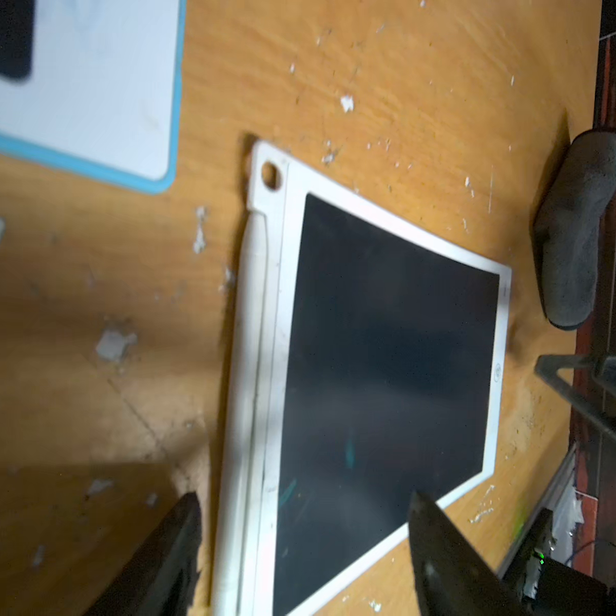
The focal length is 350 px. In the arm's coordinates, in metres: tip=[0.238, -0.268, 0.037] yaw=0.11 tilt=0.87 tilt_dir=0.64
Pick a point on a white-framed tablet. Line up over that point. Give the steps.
White-framed tablet: pixel (379, 373)
Going straight down, the gripper lands at: (246, 475)
Offset right in the image ≈ 0.075 m
Offset up in the image ≈ 0.019 m
Image right, in the arm's axes = (cos(yaw), sin(yaw)) = (cos(0.11), sin(0.11)) = (0.994, 0.110)
Image up, in the arm's axes = (-sin(yaw), cos(yaw)) = (-0.110, 0.994)
Move = offset right × image right + offset up × image up = 0.075 × (0.994, 0.110) + 0.019 × (-0.110, 0.994) = (0.072, 0.027) m
Target = tip + move = (0.238, -0.268) + (0.072, 0.027) = (0.310, -0.241) m
Length of the move = √(0.072² + 0.027²) = 0.077 m
Lined up already (within 0.02 m)? 0.077 ≥ 0.02, so no
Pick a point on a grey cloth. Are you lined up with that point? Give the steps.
Grey cloth: pixel (576, 235)
Going straight down, the gripper lands at: (246, 475)
Offset right in the image ≈ 0.341 m
Offset up in the image ≈ 0.098 m
Image right, in the arm's axes = (cos(yaw), sin(yaw)) = (cos(0.11), sin(0.11)) = (0.994, 0.110)
Image up, in the arm's axes = (-sin(yaw), cos(yaw)) = (-0.110, 0.994)
Move = offset right × image right + offset up × image up = 0.341 × (0.994, 0.110) + 0.098 × (-0.110, 0.994) = (0.328, 0.135) m
Target = tip + move = (0.238, -0.268) + (0.328, 0.135) = (0.566, -0.133) m
Length of the move = √(0.328² + 0.135²) = 0.355 m
Lined up (within 0.02 m)? 0.355 ≥ 0.02, so no
